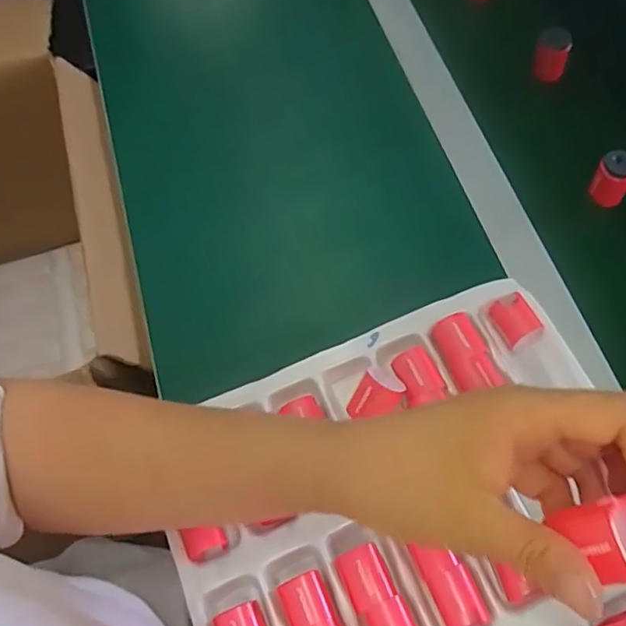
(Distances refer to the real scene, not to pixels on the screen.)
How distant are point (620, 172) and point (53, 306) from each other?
71.2 cm

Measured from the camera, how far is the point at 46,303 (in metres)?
0.831

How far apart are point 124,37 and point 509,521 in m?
0.799

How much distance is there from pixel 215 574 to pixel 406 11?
0.812 metres

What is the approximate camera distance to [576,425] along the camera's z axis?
0.699 feet

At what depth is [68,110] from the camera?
65.5 cm

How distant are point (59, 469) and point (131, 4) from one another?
0.646 meters

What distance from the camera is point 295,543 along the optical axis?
0.389m

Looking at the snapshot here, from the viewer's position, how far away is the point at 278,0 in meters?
0.776

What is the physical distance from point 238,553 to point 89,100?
49.5 cm

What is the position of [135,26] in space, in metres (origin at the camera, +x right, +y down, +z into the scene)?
(-0.223, -0.364, 0.792)

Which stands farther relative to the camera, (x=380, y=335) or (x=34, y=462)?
(x=380, y=335)

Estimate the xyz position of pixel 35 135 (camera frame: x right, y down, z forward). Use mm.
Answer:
(-309, -198, 701)

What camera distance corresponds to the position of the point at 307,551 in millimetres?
402

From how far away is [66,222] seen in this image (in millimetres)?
797

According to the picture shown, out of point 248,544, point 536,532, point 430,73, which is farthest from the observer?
point 430,73

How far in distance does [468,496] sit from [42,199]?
2.330 feet

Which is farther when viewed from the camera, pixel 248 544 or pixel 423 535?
pixel 248 544

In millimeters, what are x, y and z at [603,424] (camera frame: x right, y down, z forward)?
(109, 42, 210)

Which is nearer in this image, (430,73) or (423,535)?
(423,535)

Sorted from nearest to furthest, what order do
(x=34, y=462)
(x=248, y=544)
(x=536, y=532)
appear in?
(x=536, y=532)
(x=34, y=462)
(x=248, y=544)

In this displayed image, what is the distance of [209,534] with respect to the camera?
0.387 meters

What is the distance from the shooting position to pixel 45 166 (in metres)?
0.734
